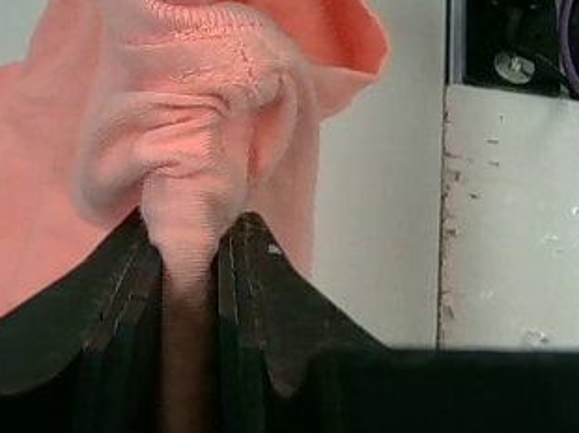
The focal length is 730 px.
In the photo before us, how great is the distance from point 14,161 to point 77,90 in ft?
0.216

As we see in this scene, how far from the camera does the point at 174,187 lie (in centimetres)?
11.4

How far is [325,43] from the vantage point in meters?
0.213

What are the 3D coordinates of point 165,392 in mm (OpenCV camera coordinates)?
(-18, 25, 106)

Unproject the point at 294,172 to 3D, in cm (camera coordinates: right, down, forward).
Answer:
(0.1, -0.9, 14.2)

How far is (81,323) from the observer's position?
8.5cm

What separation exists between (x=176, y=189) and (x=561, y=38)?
19.81 inches

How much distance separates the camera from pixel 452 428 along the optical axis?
0.033 m

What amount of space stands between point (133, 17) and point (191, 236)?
3.7 centimetres

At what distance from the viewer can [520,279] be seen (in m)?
0.484

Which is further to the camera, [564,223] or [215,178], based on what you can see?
[564,223]

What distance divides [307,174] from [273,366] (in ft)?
0.256

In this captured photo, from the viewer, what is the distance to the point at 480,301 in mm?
476

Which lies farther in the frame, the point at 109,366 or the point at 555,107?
the point at 555,107

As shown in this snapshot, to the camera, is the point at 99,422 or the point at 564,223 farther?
the point at 564,223

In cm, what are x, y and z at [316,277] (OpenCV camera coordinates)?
(1.6, 3.8, 47.3)

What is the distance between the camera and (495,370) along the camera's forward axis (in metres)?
0.035

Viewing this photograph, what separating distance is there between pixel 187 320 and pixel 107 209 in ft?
0.103

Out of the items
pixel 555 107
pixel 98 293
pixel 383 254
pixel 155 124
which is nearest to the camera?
pixel 98 293

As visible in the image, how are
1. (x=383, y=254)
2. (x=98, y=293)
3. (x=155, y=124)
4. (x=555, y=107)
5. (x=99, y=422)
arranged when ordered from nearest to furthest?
(x=99, y=422) → (x=98, y=293) → (x=155, y=124) → (x=383, y=254) → (x=555, y=107)

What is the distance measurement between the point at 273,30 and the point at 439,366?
0.093 m

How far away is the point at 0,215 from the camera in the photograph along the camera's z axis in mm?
469

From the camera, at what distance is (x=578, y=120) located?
1.755ft
